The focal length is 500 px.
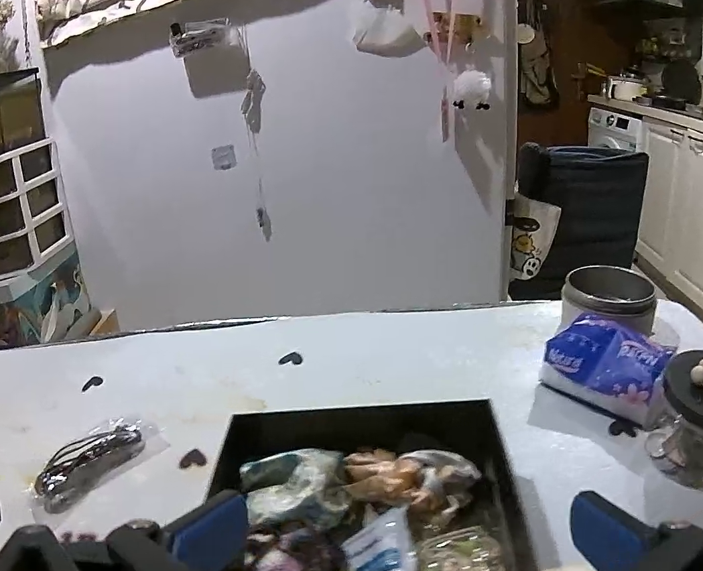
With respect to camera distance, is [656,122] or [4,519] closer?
[4,519]

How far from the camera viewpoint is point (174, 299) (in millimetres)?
1320

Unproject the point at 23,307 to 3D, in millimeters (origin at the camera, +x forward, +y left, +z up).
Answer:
(999, 783, -16)

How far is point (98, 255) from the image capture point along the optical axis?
127.3cm

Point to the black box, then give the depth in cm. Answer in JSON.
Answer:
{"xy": [359, 427], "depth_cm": 36.8}

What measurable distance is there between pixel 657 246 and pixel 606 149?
4.456 feet

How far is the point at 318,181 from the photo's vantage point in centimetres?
118.8

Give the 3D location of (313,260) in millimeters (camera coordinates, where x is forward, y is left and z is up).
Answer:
(1267, 95, 65)

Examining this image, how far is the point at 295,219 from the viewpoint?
122.6 centimetres

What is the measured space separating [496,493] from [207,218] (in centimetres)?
107.4

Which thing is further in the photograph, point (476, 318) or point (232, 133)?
point (232, 133)

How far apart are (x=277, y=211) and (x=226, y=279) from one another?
0.756 ft

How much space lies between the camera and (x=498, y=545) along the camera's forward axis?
0.281 metres

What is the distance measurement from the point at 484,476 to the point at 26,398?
571 mm

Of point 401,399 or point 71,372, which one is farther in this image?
point 71,372

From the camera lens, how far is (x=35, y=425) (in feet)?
1.613

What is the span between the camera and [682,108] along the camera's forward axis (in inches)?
84.81

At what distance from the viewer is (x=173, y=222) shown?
48.61 inches
